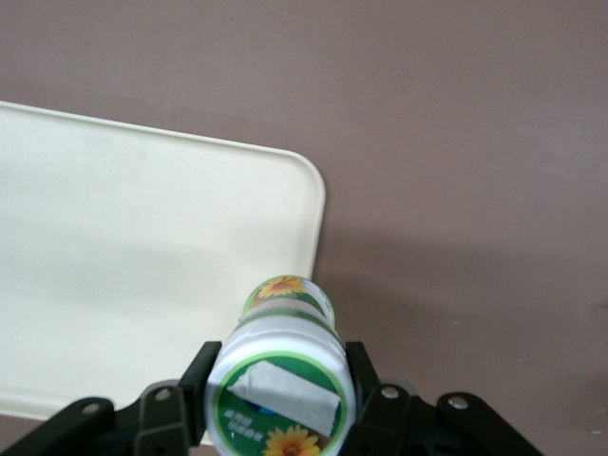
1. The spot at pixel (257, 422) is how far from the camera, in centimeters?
Around 12.3cm.
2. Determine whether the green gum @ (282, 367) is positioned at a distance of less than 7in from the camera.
yes
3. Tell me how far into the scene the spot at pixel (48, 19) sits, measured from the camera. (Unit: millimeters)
281mm, roughly.
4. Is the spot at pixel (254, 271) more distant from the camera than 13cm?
yes
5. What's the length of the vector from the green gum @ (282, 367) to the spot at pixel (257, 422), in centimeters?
Best guess: 2.1cm.
